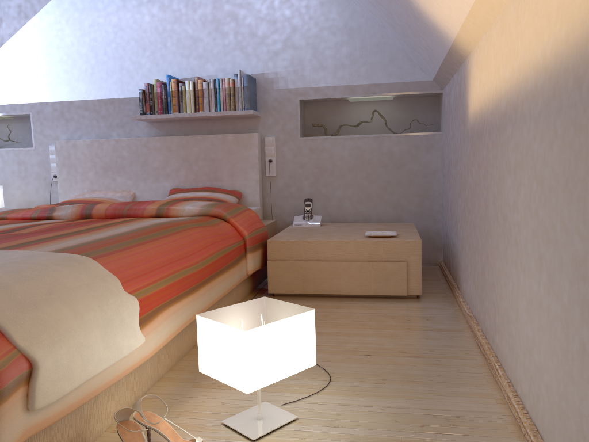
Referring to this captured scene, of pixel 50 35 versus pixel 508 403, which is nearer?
pixel 508 403

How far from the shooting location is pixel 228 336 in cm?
135

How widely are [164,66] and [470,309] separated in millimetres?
2828

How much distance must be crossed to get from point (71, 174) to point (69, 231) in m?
2.06

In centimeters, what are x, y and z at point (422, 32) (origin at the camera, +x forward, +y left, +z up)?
(274, -69, 101)

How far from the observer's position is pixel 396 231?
124 inches

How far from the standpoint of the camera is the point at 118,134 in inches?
158

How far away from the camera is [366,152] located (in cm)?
368

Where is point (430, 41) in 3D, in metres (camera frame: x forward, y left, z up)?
(2.75, -0.73, 0.97)

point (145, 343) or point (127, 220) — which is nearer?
point (145, 343)

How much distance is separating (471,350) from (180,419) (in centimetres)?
115

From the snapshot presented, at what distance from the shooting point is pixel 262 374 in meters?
1.35

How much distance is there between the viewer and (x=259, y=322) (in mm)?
1629

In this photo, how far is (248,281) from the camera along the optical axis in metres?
2.98

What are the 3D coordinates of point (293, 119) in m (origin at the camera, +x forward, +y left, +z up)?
(3.75, 0.01, 0.74)

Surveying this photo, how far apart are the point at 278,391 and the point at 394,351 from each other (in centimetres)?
56

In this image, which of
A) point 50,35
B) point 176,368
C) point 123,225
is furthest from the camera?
point 50,35

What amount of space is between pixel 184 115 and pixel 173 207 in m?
1.08

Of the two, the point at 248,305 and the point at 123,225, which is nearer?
the point at 248,305

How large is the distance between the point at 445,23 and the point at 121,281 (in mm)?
1774

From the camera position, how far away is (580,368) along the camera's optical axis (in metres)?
1.02

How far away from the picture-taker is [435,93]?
3683 mm

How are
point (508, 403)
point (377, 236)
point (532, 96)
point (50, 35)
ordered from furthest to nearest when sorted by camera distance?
point (50, 35) → point (377, 236) → point (508, 403) → point (532, 96)
